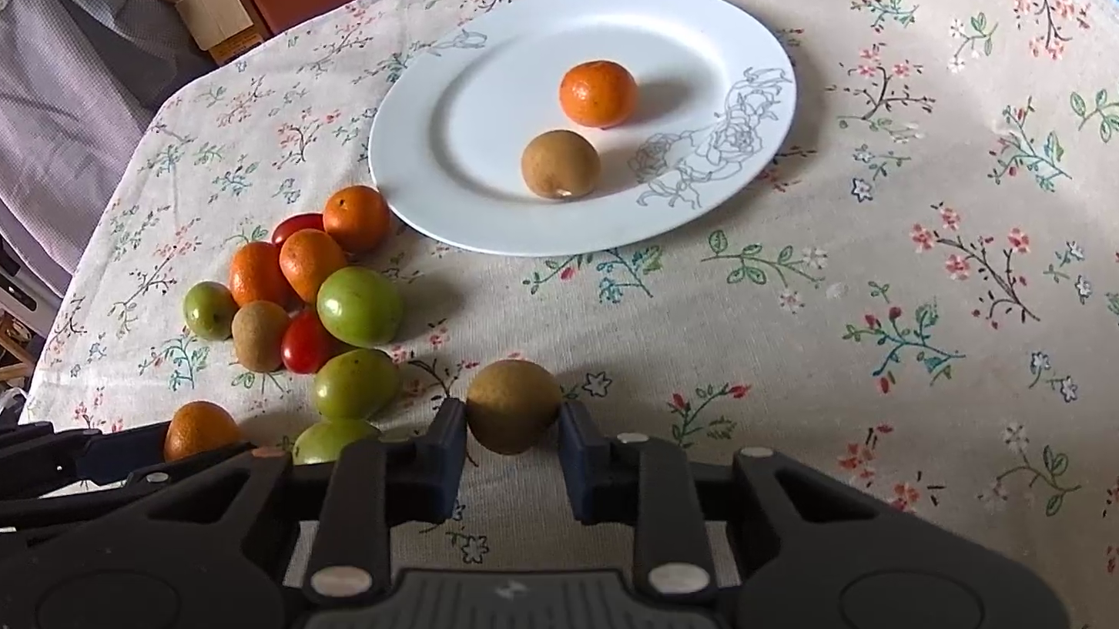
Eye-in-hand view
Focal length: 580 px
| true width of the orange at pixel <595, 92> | 1.3 inches |
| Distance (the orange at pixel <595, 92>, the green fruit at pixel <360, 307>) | 5.0 inches |
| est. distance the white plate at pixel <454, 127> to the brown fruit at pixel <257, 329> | 5.4 inches |
